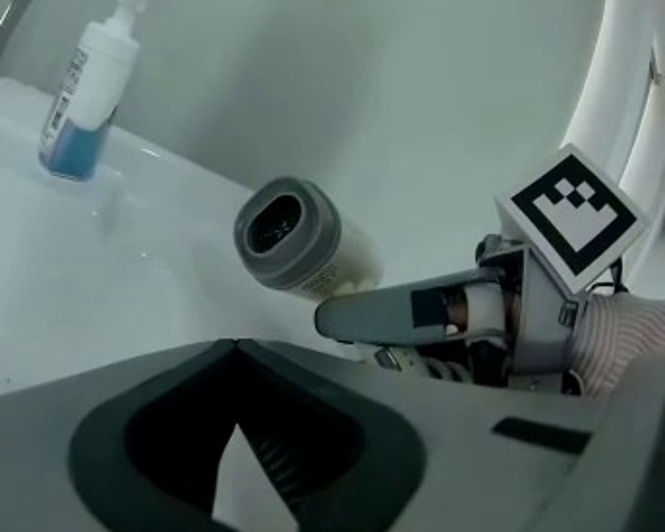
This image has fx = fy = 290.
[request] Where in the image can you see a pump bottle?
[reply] (91, 95)
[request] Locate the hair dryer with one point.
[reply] This photo doesn't show any hair dryer.
